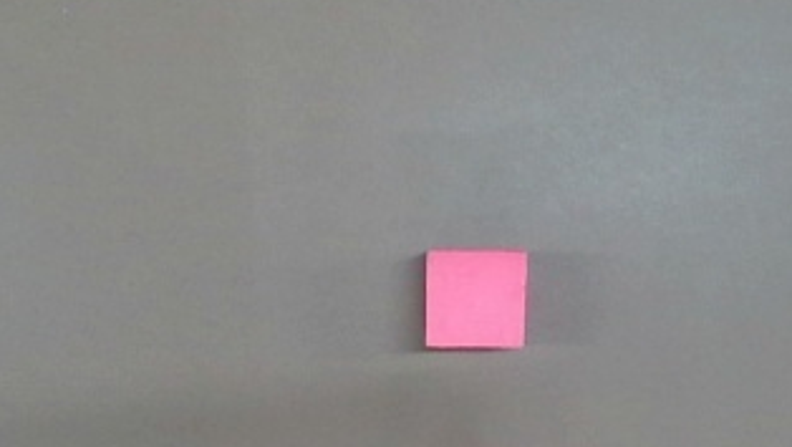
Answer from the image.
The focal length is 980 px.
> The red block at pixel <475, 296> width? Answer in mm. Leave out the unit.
60
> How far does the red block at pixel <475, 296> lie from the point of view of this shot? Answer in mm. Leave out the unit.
588
